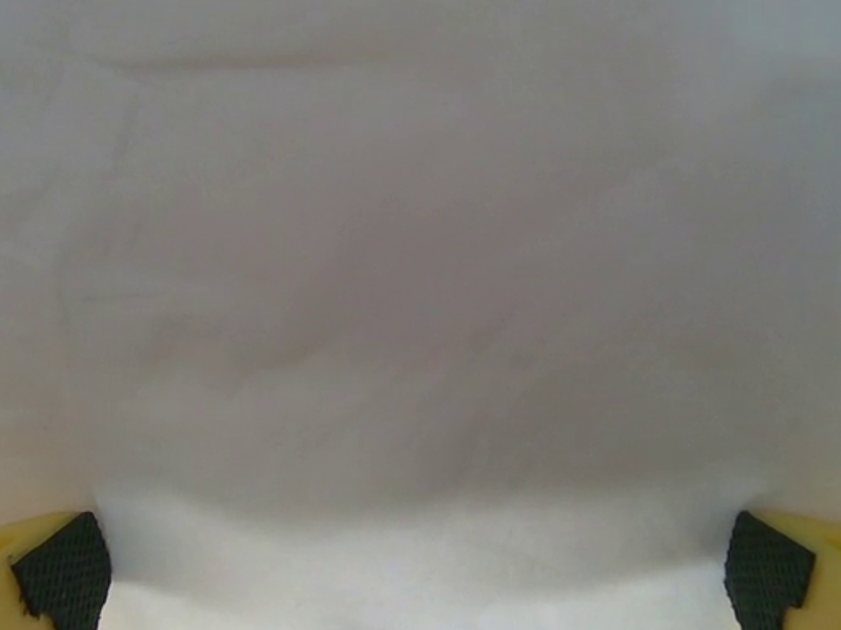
### For the fingers to point straight at the white sheet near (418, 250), how much horizontal and vertical travel is needed?
left by 0.0 centimeters, up by 3.2 centimeters

### How far ahead of the fingertips, in the direction they point, is the white sheet?
approximately 3.4 centimeters

